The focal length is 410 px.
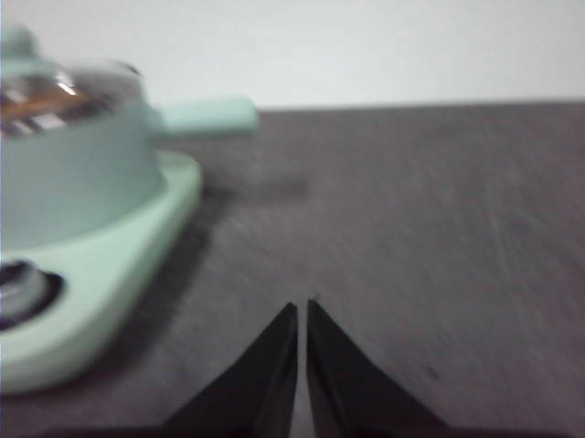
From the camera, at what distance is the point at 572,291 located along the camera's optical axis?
299 millimetres

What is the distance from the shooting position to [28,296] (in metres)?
0.222

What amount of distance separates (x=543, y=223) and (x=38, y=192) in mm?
401

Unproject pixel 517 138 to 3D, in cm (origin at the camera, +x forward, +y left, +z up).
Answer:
(54.6, -28.7, 10.5)

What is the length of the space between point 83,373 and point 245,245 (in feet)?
0.515

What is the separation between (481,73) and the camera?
653 mm

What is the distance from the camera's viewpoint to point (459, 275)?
1.051 ft

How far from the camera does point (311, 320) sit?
108 millimetres

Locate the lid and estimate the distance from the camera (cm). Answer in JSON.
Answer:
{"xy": [55, 87], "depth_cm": 27.3}

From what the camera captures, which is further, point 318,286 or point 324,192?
point 324,192

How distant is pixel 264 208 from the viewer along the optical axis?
16.58 inches

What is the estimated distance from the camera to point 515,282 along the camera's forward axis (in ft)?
1.018

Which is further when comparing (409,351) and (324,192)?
(324,192)

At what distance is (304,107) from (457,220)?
399mm

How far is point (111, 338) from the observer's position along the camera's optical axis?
0.815 feet

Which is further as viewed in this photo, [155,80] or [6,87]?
[155,80]

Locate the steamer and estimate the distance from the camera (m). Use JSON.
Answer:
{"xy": [74, 174], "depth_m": 0.266}

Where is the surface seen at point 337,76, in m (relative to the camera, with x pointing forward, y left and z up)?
(0.676, -0.062, 0.232)

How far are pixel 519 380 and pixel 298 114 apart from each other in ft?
1.726
